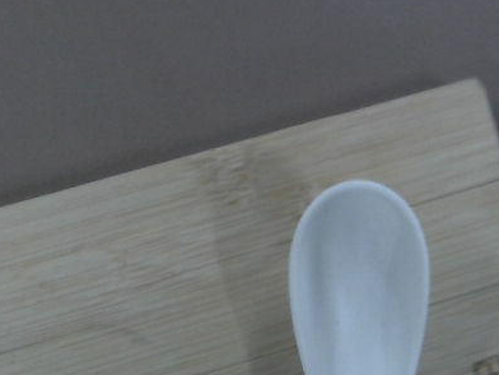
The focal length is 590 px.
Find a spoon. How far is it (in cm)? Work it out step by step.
Location: (357, 263)
Opposite edges: (297, 338), (421, 338)
Span in pixels = 421 - 297 = 124 px
True span ~ 3.5 cm
Distance from the camera = focal length * true span / span in pixels = 590 * 3.5 / 124 = 16.7 cm
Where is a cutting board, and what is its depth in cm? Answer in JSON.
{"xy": [106, 352], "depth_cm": 17.3}
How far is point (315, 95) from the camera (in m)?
0.203
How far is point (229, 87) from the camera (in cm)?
20.1
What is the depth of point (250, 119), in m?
0.200
